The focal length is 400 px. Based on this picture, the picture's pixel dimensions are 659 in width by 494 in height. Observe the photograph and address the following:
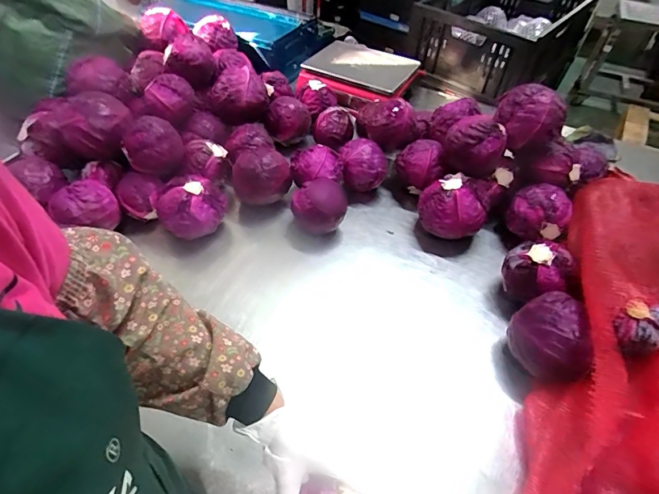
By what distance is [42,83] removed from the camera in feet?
3.246

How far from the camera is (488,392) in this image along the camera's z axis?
26.08 inches

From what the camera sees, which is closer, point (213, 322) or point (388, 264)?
point (213, 322)

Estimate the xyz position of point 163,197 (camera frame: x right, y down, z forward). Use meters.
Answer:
(-0.322, -0.096, 0.771)

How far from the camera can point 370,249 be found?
2.807 ft

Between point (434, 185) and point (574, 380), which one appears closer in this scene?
point (574, 380)

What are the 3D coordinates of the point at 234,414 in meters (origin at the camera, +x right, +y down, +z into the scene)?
(-0.108, 0.189, 0.451)

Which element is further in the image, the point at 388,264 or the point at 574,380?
the point at 388,264

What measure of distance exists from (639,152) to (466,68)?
1.802 feet

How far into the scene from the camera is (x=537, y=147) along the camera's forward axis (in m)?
0.835

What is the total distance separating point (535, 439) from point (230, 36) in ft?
3.810

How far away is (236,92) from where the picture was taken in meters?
0.941

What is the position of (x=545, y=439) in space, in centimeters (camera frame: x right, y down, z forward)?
(29.7, 26.6, 56.6)

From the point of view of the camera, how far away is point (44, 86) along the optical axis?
99.3 cm

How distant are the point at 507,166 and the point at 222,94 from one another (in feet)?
2.223

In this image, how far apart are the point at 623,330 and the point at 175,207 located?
2.604 feet

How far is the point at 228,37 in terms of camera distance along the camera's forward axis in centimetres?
111.0

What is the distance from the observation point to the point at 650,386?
0.574 metres

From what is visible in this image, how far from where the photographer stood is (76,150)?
84.2cm

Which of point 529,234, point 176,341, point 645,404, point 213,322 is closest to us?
point 176,341

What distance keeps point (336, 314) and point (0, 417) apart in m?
0.609

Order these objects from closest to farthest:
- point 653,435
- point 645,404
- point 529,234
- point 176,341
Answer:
point 176,341
point 653,435
point 645,404
point 529,234

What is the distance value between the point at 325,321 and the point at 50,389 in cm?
56.9
